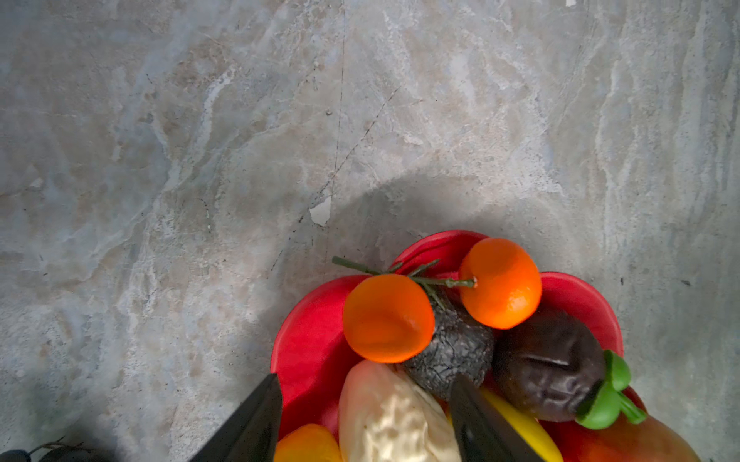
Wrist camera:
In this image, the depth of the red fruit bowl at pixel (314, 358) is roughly 15.8 centimeters.
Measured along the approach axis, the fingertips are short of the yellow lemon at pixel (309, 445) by 1.9 centimeters.
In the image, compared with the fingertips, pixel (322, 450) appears lower.
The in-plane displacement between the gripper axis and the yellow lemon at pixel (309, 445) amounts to 3.2 centimeters left and 7.8 centimeters down.
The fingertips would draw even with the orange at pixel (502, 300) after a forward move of 3.4 centimeters.
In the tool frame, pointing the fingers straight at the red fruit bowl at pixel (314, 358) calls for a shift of 3.1 centimeters left and 4.6 centimeters down.
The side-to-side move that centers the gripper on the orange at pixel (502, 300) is 6.5 centimeters right.
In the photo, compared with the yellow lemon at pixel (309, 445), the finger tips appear higher.
